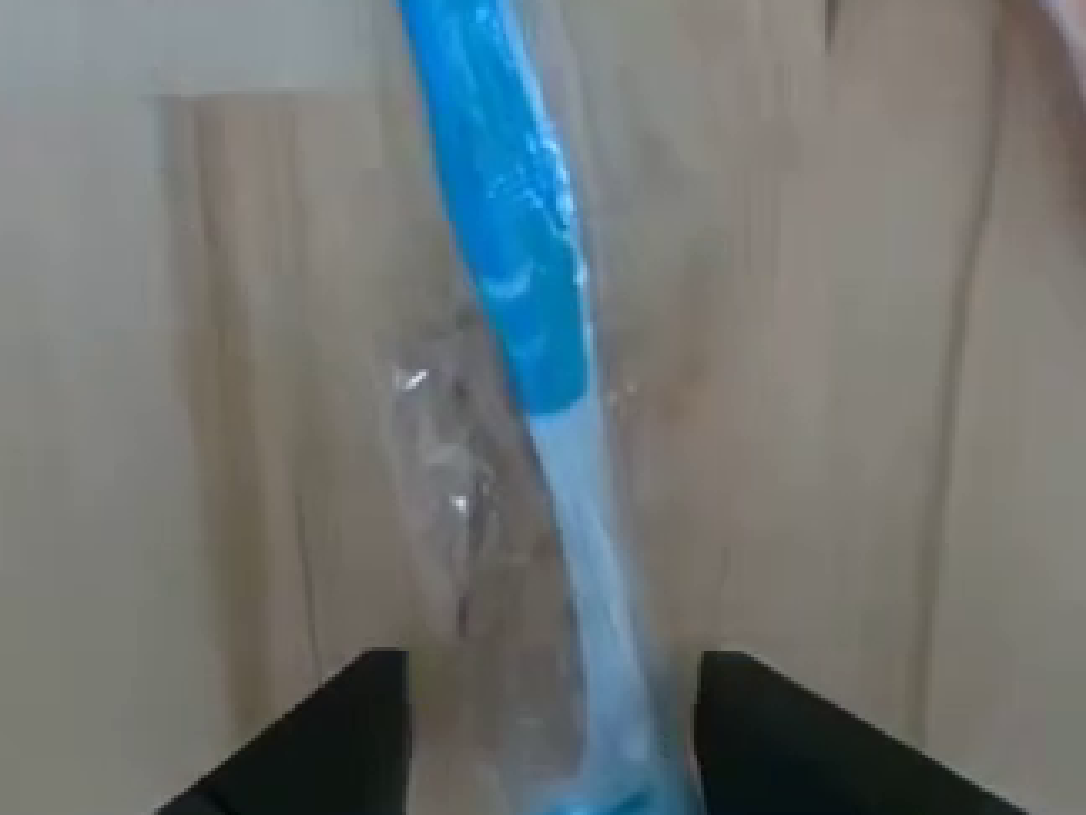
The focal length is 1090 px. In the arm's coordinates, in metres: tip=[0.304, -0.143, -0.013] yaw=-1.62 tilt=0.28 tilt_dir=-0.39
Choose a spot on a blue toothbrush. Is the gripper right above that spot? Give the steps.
Blue toothbrush: pixel (517, 340)
Spot straight below the gripper: (551, 685)
Offset right in the image ≈ -0.004 m
Offset up in the image ≈ 0.035 m
Image right, in the arm's axes = (cos(yaw), sin(yaw)) = (cos(-1.62), sin(-1.62)) = (-0.049, -0.999)
Image up, in the arm's axes = (-sin(yaw), cos(yaw)) = (0.999, -0.049)
Move = offset right × image right + offset up × image up = -0.004 × (-0.049, -0.999) + 0.035 × (0.999, -0.049) = (0.035, 0.002) m
New position = tip + move = (0.304, -0.143) + (0.035, 0.002) = (0.339, -0.141) m
Length of the move = √(0.035² + 0.002²) = 0.035 m
Lined up (within 0.02 m)? 0.035 ≥ 0.02, so no
